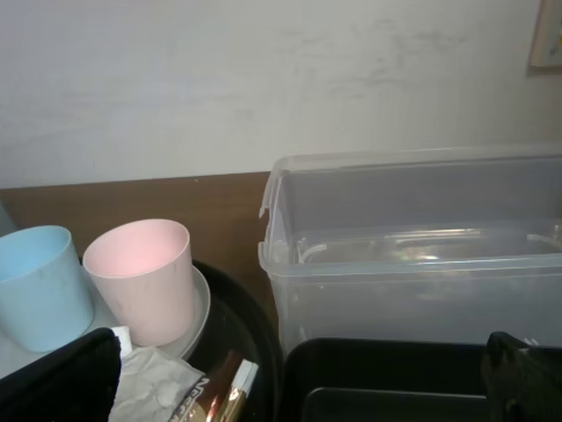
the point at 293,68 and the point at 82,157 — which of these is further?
the point at 82,157

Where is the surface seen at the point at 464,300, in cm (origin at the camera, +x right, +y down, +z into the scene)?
(11.8, 5.8, 23.8)

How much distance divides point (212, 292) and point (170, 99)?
34.4 centimetres

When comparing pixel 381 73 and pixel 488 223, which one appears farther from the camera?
pixel 381 73

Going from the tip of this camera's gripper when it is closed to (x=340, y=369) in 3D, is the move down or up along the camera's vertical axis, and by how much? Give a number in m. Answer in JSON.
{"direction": "down", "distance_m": 0.075}

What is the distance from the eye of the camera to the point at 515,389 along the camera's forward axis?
0.08 metres

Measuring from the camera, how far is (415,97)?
1.847ft

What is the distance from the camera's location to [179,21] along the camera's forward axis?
0.53 meters

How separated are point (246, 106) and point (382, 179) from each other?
278 mm

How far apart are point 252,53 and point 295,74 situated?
0.224 feet

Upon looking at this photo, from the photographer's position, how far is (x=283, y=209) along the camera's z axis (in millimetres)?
354

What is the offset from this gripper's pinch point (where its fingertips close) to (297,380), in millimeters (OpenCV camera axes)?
(7, 79, 160)

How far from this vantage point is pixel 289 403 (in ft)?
0.79

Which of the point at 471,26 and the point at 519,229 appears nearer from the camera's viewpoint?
the point at 519,229

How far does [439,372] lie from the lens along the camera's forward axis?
9.81 inches

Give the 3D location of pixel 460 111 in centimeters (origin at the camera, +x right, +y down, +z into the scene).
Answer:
(27.7, -15.2, 57.0)

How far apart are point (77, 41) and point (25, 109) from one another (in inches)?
5.68

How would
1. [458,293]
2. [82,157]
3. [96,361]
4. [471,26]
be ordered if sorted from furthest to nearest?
1. [82,157]
2. [471,26]
3. [458,293]
4. [96,361]

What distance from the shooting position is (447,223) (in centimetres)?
41.5

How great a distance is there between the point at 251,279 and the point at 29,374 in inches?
12.75

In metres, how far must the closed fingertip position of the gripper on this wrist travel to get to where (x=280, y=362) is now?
0.20

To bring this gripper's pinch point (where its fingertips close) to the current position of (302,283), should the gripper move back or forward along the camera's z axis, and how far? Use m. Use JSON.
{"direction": "forward", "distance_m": 0.137}

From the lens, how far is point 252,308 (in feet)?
1.07

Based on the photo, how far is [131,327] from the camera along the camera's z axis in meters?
0.28

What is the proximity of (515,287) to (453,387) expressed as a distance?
0.266 ft

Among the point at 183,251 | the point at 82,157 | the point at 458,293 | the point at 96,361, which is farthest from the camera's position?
the point at 82,157

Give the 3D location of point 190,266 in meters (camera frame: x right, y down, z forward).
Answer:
(-0.068, 0.042, 0.292)
